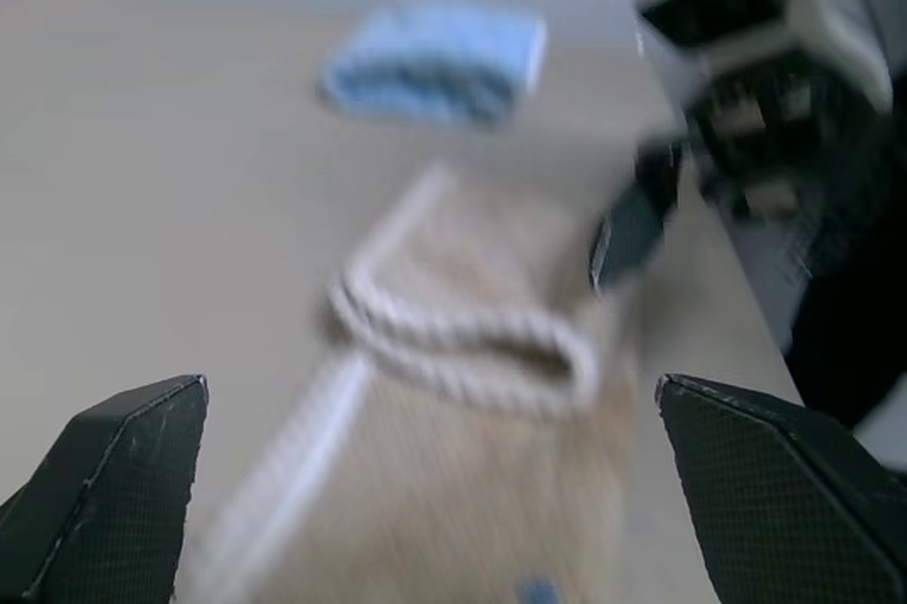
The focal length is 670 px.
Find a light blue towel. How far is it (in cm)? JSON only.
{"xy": [429, 58], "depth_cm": 47.8}
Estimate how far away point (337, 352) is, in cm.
27.0
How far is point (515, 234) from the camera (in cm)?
35.1
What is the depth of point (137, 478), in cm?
7.5
